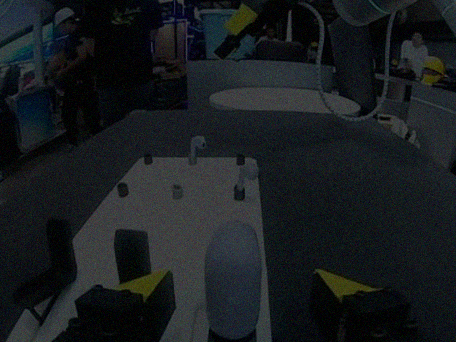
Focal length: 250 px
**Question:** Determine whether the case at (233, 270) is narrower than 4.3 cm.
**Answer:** yes

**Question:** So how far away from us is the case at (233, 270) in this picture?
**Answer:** It's about 9.2 cm away.

